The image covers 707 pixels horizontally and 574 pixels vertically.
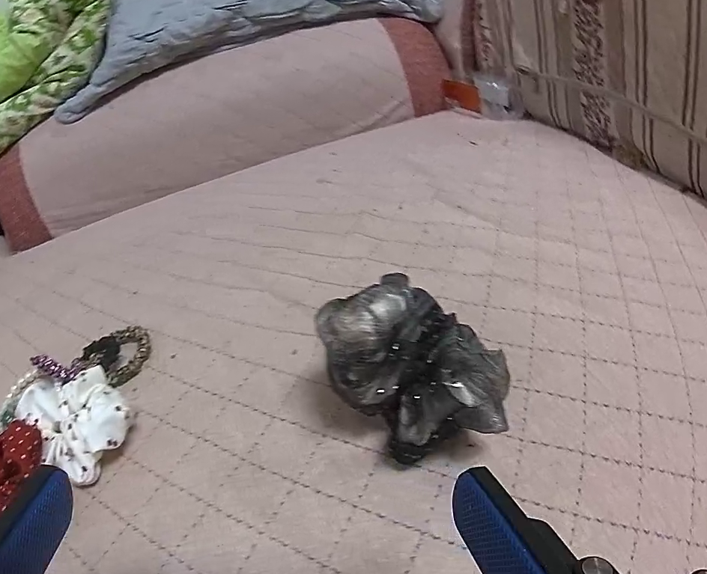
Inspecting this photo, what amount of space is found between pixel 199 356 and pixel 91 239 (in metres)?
0.353

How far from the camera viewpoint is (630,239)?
13.96 inches

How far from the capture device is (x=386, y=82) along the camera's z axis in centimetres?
68.9

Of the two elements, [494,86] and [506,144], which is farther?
[494,86]

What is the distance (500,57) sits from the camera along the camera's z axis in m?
0.641

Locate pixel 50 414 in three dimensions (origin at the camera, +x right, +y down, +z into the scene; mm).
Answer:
(-185, 77, 232)

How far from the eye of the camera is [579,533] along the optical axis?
170 millimetres

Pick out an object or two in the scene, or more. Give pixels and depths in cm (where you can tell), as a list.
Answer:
- pink bolster (219,120): 63.9 cm
- striped cushion (684,45)
- grey-black scrunchie (410,359): 21.8 cm

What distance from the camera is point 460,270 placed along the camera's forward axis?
13.72 inches

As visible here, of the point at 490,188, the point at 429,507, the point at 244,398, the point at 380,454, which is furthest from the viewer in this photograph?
the point at 490,188

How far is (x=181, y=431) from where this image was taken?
0.829ft

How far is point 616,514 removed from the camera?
0.174m

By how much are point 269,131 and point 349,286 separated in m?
0.410

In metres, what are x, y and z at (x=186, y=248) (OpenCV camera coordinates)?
(-0.171, -0.042, 0.455)

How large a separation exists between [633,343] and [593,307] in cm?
4.2

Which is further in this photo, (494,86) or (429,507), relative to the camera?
(494,86)

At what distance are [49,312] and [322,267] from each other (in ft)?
0.946

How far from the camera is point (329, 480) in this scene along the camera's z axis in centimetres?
21.4
